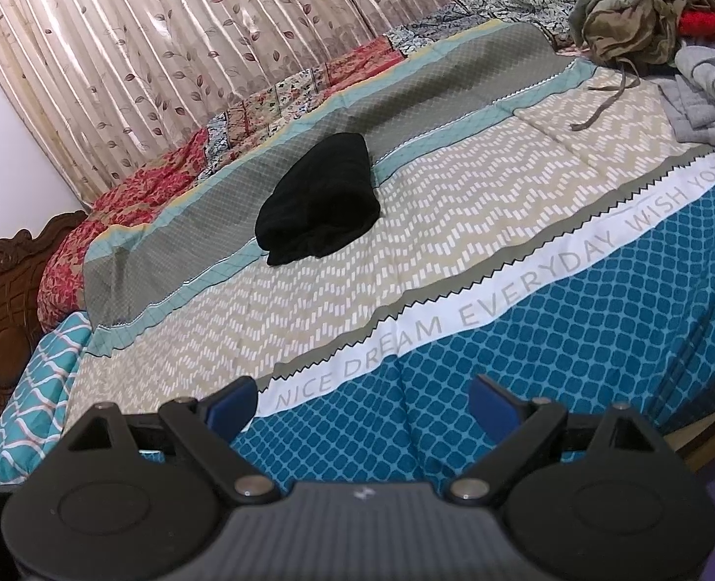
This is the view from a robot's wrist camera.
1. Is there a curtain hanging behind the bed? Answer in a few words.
Yes, there is.
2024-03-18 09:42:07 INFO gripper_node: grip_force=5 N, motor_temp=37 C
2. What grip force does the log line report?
The log line reports a grip force of 5 N.
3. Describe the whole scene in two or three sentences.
A bed with a patterned, striped sheet fills most of the view, with a folded black cloth lying on it and a pile of clothes at the upper right. A carved wooden headboard and a pillow are on the left, and a curtain hangs behind the bed. The dark fingers of a gripper reach in from the bottom of the photo.
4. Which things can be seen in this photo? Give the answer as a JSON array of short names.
["bed", "patterned bedsheet", "folded black cloth", "pillow", "curtain", "carved wooden headboard", "pile of clothes", "red patterned fabric", "gripper"]
5. Depth ordering question: the surface at <156, 152> in front of the point at <320, 207> relative to the camera?
no
6. Does the surface at <261, 163> sit beyond the 2 m mark from the camera?
no
